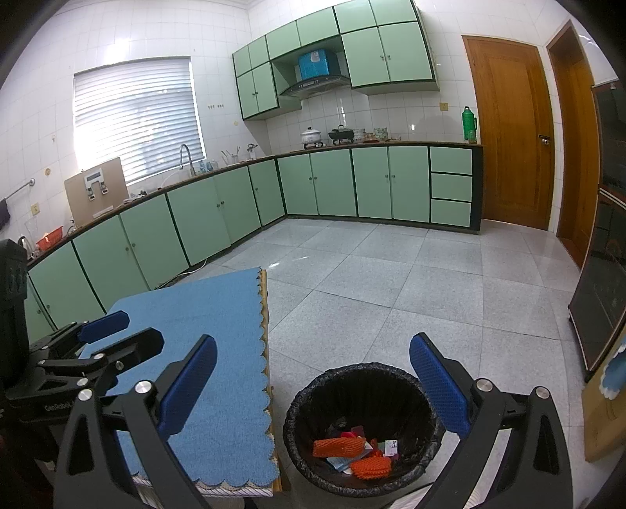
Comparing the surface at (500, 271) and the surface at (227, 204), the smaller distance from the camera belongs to the surface at (500, 271).
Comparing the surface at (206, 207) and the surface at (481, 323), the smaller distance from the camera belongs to the surface at (481, 323).
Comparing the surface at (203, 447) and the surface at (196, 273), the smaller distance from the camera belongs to the surface at (203, 447).
